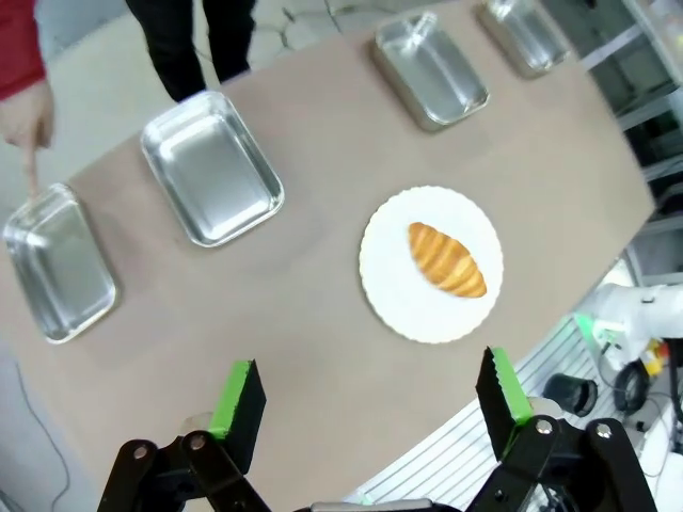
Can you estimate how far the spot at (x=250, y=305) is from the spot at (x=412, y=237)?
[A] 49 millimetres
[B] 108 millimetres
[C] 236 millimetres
[C]
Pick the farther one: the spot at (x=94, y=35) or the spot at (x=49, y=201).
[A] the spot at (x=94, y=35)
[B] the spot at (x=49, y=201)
[A]
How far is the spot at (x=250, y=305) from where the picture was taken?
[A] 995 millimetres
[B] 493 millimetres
[B]
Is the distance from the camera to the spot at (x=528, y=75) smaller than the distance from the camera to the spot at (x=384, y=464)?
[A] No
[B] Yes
[A]
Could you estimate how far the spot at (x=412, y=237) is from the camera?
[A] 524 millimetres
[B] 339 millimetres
[A]
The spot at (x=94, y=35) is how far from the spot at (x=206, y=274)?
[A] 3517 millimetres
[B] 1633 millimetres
[B]
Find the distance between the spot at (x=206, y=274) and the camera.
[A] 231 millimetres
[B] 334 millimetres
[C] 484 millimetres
[C]
